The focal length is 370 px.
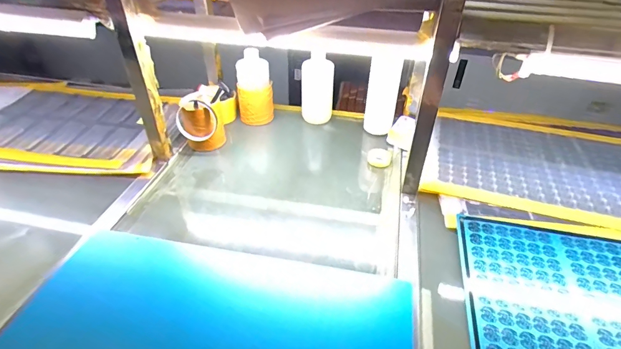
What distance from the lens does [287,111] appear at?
90.4 cm

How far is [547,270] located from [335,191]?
0.353 metres

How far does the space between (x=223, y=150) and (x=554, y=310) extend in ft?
2.266

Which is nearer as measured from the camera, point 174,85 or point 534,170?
point 534,170

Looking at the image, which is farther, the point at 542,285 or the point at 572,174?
the point at 572,174

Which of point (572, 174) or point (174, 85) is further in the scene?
point (174, 85)

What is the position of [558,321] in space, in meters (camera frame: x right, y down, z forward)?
(0.329, 0.195, 0.485)

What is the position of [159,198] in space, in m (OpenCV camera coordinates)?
(-0.263, 0.042, 0.640)

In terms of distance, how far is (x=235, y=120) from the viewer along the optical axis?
0.882 m

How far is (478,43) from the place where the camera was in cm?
51.0

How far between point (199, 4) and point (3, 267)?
0.626 m

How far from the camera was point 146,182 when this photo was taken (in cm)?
67.8

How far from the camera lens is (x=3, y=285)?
57.7 centimetres

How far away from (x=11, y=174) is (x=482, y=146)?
912 millimetres

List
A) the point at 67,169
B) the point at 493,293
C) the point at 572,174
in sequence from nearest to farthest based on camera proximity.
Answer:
the point at 493,293 → the point at 67,169 → the point at 572,174

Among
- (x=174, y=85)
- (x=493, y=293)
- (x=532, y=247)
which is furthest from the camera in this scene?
(x=174, y=85)

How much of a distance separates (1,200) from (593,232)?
109.1 cm

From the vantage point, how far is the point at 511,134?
84.0 cm

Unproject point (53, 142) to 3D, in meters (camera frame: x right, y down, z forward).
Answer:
(-0.495, -0.062, 0.705)

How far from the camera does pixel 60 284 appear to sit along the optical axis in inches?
19.81

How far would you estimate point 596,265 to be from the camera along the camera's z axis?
555 mm

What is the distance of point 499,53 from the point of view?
0.521 m

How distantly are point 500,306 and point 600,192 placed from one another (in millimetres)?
368
